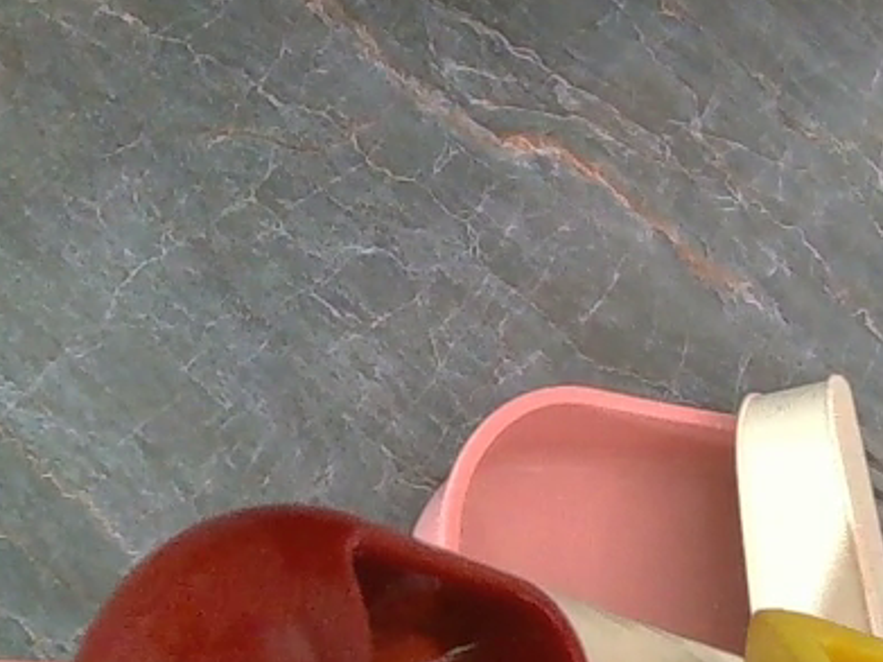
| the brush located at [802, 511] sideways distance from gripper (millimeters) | right by 50 |
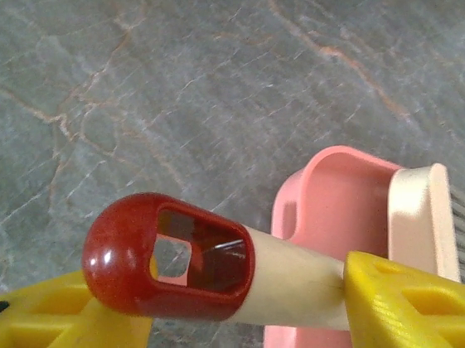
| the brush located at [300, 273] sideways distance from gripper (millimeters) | right by 13 |
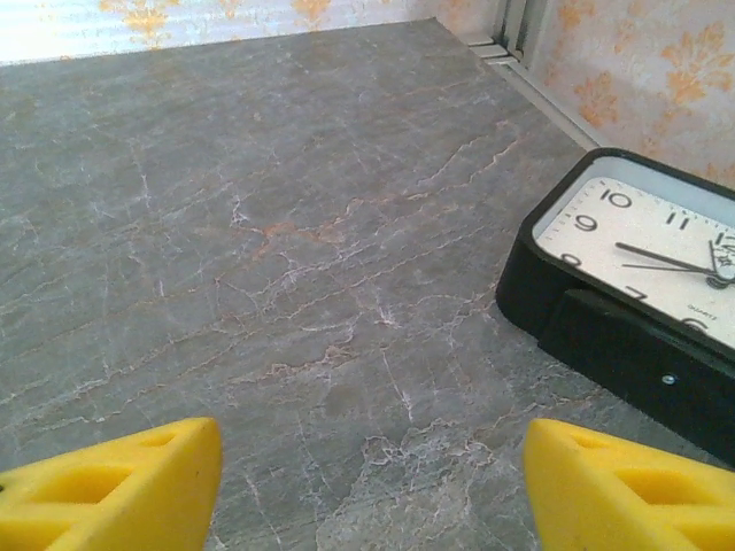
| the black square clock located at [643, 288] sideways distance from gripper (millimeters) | right by 105 |
